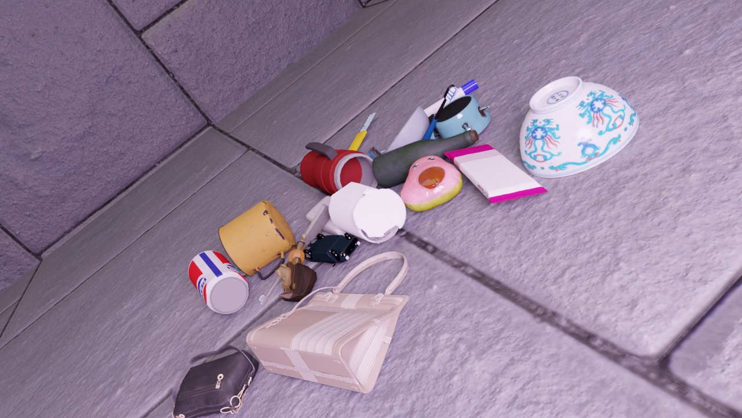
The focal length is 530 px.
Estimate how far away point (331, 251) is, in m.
0.774
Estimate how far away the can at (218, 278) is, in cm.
88.8
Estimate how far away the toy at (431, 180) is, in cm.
75.9
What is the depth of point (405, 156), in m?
0.805
